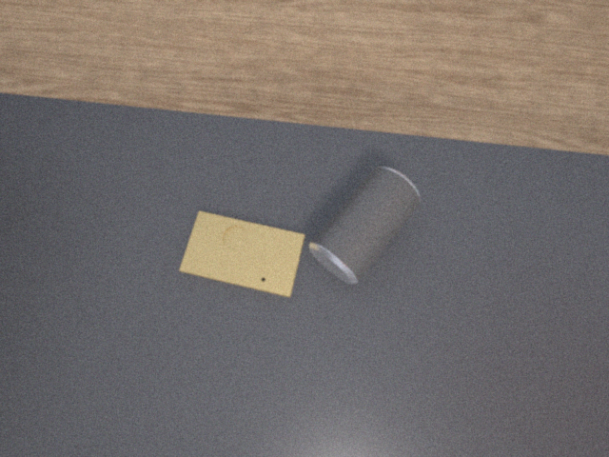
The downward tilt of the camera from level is 74 degrees.
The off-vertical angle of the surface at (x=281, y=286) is 90 degrees.
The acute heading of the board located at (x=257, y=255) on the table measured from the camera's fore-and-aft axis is 77 degrees.
